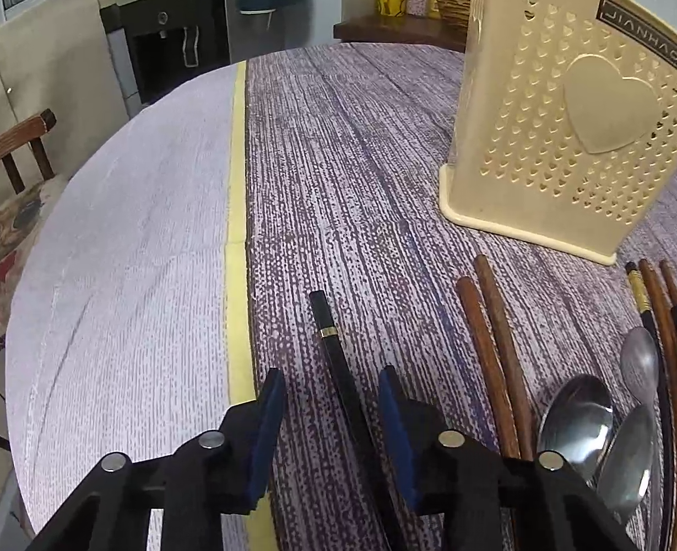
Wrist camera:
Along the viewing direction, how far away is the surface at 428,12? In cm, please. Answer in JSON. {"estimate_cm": 74.6}
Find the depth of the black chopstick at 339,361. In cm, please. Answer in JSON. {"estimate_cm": 13.0}
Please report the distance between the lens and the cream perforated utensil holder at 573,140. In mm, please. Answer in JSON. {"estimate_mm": 124}
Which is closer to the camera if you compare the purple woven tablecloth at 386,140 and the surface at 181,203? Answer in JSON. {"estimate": "surface at 181,203"}
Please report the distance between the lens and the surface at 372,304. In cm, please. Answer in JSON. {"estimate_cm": 15.0}
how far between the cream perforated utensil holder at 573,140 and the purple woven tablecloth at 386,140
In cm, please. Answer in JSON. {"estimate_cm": 14.4}
